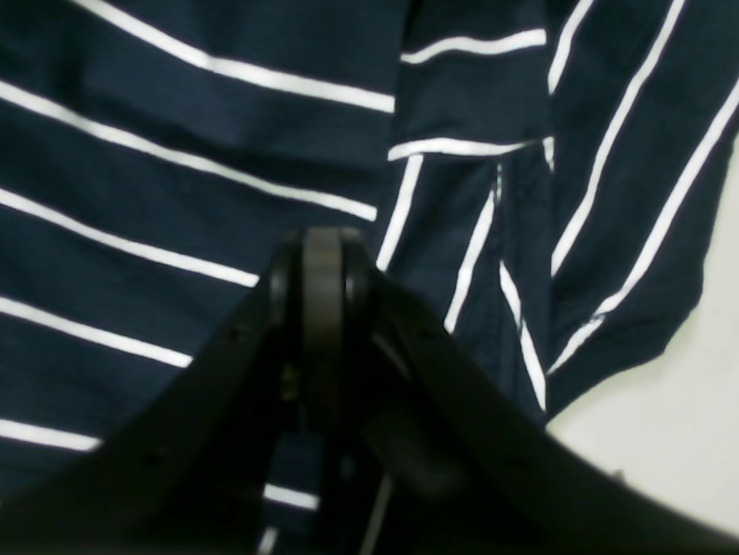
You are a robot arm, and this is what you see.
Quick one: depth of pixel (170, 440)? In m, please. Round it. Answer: 0.06 m or so.
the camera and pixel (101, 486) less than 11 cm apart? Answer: Yes.
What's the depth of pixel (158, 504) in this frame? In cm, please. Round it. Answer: That's 5 cm.
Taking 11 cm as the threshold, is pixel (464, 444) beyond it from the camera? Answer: No.
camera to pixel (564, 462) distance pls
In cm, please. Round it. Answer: Somewhere near 6 cm.
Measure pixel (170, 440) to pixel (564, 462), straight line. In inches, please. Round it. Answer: About 2 in apart.
